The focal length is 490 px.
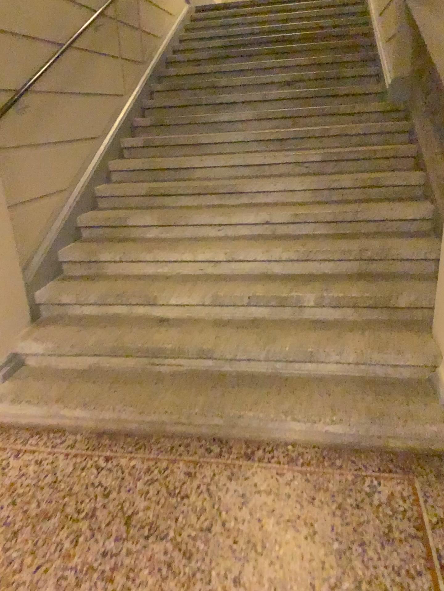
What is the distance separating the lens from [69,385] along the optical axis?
8.07 ft

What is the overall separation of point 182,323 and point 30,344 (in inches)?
33.1

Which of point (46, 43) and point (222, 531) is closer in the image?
point (222, 531)

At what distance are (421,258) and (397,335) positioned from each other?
0.61 metres

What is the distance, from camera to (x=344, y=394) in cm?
221

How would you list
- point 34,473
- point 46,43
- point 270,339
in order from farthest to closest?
point 46,43, point 270,339, point 34,473

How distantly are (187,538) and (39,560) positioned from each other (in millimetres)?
504

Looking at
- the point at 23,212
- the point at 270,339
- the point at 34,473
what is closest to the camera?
the point at 34,473

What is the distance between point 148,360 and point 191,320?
31cm

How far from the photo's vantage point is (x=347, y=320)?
254cm

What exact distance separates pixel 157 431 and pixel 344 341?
0.98 m

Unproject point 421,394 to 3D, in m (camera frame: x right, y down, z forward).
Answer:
(0.88, 0.47, 2.17)

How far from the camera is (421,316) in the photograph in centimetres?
249

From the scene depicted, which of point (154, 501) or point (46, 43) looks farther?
point (46, 43)

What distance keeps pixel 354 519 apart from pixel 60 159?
2.74 meters

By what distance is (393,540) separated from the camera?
165 cm

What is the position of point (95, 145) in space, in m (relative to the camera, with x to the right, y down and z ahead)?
(-0.97, -1.10, 3.76)

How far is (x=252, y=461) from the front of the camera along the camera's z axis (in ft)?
6.81

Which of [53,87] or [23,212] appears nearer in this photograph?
[23,212]

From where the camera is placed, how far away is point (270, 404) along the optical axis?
220 centimetres

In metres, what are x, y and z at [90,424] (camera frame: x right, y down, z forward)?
(-0.60, 0.62, 2.25)

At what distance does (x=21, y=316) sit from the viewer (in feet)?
9.17

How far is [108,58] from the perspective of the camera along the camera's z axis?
405 cm
